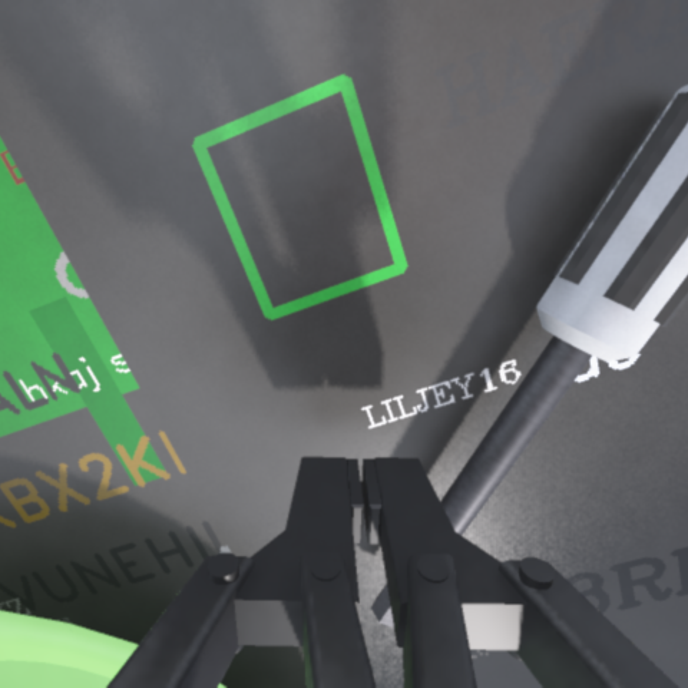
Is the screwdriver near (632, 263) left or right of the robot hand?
right
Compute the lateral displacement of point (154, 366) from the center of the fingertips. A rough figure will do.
left by 5 centimetres
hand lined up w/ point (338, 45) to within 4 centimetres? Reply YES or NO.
NO
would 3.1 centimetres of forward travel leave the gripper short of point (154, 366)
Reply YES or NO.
NO
